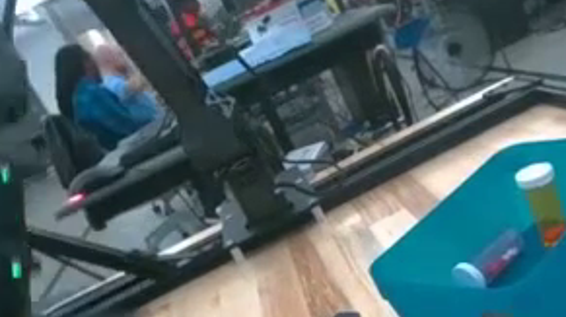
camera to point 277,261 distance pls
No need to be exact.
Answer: 27 in
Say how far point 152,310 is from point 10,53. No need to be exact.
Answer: 15 in
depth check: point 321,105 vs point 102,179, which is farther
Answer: point 321,105
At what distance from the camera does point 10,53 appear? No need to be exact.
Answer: 17 in
